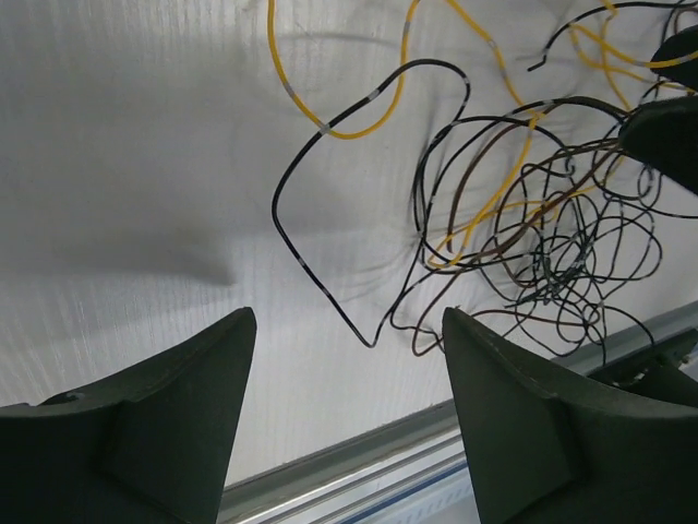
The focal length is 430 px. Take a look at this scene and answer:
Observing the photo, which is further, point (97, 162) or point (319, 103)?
point (319, 103)

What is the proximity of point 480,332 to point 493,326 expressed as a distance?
0.156 metres

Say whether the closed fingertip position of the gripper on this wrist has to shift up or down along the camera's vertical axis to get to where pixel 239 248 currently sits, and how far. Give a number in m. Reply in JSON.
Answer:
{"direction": "up", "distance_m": 0.024}

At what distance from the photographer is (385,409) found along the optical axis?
0.253 m

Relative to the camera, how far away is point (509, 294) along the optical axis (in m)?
0.249

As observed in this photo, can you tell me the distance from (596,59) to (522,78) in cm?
4.2

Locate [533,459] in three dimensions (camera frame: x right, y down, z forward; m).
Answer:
(0.033, 0.035, 0.077)

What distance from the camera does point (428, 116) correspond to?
0.157 meters

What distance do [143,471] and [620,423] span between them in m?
0.074

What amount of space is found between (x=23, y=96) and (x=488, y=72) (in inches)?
5.72

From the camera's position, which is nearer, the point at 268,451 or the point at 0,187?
the point at 0,187

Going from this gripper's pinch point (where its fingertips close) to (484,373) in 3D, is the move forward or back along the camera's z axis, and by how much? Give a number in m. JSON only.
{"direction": "back", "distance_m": 0.045}

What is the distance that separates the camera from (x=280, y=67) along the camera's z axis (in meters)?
0.123

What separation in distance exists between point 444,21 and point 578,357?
320 mm

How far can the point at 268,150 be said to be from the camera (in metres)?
0.135

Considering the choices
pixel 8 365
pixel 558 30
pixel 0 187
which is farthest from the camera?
pixel 558 30

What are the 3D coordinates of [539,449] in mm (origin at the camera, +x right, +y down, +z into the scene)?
(33, 32, 74)

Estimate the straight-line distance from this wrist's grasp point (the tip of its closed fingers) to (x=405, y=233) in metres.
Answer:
0.052

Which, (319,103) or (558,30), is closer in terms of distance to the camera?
(319,103)

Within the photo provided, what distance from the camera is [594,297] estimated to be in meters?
0.308

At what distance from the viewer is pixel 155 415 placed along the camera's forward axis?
0.254 feet

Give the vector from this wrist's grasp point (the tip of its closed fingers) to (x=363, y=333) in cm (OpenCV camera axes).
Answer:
(0.7, 1.4, 5.6)

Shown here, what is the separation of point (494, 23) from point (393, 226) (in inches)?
3.21

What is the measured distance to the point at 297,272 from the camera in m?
0.166

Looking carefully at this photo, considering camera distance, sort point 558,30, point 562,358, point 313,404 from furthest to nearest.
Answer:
point 562,358 → point 313,404 → point 558,30

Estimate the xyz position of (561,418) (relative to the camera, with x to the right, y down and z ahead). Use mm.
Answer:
(33, 24, 67)

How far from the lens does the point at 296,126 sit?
0.444 feet
